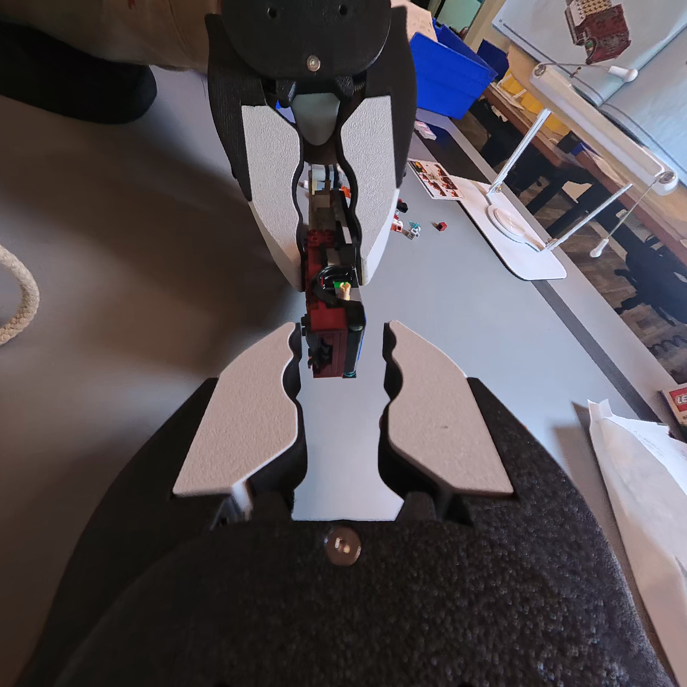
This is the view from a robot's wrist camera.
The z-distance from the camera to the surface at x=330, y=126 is 16.7 cm.
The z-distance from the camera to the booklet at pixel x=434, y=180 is 45.9 cm.
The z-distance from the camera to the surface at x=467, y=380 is 9.2 cm.
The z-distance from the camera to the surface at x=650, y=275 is 150.4 cm.
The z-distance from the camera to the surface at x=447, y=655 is 3.8 cm.
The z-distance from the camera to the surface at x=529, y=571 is 4.7 cm.
